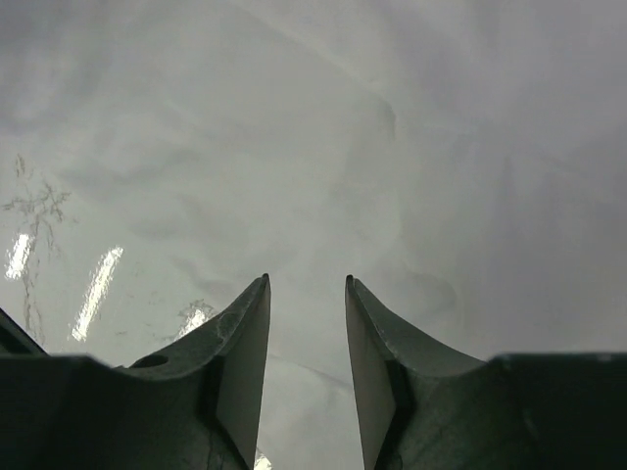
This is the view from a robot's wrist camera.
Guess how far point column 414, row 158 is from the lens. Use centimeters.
20.2

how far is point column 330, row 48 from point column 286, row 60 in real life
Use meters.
0.026

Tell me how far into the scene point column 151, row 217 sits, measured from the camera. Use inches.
10.6

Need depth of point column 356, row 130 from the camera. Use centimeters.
20.9

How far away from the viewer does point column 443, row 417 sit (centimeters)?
4.9

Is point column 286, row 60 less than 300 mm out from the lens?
Yes

